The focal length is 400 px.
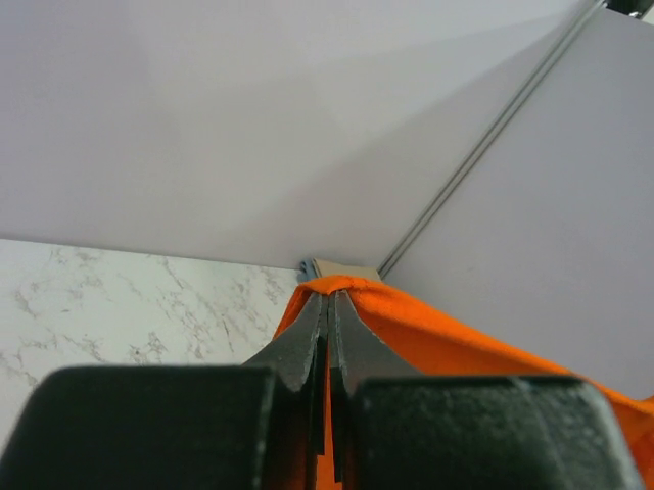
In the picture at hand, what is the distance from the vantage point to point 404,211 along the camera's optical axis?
1164 millimetres

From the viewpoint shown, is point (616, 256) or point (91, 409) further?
point (616, 256)

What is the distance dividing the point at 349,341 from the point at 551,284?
0.959 metres

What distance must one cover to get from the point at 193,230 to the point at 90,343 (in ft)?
1.072

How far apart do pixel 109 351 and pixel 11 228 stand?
31.3 centimetres

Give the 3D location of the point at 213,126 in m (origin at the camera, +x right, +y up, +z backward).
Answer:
(-0.230, 0.232, -0.765)

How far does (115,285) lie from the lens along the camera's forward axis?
0.800 metres

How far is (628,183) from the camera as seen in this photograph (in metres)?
0.813

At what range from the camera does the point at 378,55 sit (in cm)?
79.9

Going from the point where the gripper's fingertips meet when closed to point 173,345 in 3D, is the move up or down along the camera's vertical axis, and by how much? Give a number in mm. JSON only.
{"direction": "down", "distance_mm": 171}

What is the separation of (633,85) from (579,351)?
0.572 meters

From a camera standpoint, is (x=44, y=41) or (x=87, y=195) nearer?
(x=44, y=41)

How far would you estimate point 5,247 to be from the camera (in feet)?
2.419

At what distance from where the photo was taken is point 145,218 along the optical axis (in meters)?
0.847

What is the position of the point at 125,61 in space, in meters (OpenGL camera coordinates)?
(-0.332, 0.296, -0.634)

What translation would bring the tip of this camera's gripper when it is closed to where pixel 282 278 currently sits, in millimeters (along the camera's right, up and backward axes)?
(-135, -67, -943)

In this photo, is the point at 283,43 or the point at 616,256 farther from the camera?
the point at 616,256

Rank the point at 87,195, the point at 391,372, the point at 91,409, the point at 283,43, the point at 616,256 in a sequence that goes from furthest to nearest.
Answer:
the point at 616,256 → the point at 87,195 → the point at 283,43 → the point at 391,372 → the point at 91,409

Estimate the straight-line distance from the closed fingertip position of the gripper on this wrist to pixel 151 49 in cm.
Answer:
65.9

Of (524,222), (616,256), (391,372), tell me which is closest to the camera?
(391,372)

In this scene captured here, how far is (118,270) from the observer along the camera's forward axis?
2.722ft

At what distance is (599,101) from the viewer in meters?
0.874

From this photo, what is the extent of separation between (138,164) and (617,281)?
3.217 ft

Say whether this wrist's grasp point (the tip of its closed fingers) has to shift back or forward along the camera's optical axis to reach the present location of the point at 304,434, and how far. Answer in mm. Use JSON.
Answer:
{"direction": "back", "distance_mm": 97}

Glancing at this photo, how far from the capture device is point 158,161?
30.40 inches

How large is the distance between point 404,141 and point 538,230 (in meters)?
0.384

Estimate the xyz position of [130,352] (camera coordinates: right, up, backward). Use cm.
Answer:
(-36.0, -18.9, -70.7)
